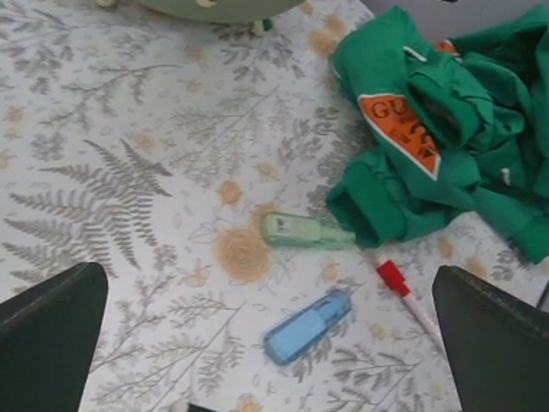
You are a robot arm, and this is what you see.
Give me the fingertip distance to the green highlighter at column 283, row 229. No need to be exact. Spell it out.
Twelve inches
